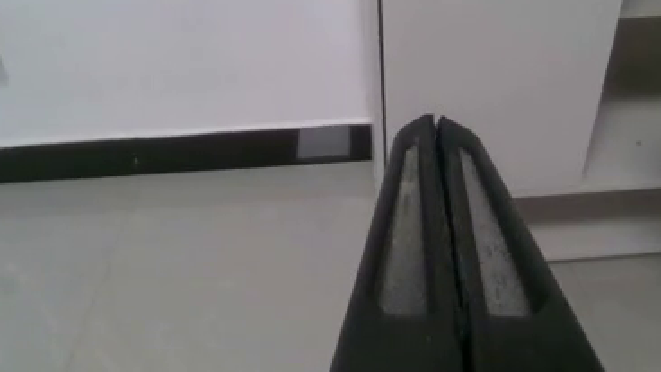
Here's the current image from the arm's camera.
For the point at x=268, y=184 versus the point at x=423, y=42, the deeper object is the point at x=268, y=184.
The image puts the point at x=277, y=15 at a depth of 736 millimeters.
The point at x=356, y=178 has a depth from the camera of 843 millimeters.
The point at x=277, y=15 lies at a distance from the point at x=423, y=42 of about 283 millimeters.
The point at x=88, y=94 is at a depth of 802 millimeters.
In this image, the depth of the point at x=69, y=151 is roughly 845 millimeters.
